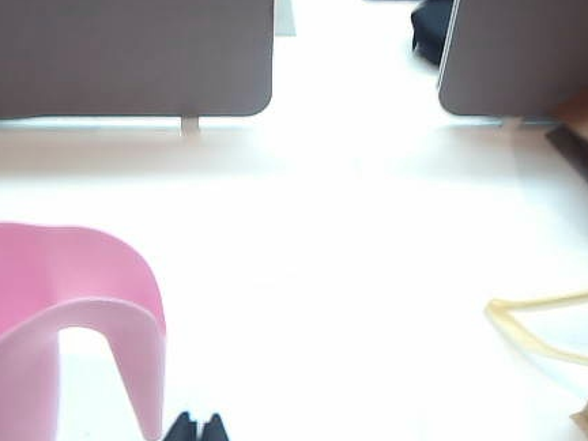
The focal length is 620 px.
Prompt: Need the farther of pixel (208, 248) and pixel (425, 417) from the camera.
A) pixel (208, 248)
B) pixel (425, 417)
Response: A

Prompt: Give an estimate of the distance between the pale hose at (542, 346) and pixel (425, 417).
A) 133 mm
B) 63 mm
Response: A

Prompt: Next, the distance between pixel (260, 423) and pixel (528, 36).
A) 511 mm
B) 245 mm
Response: A

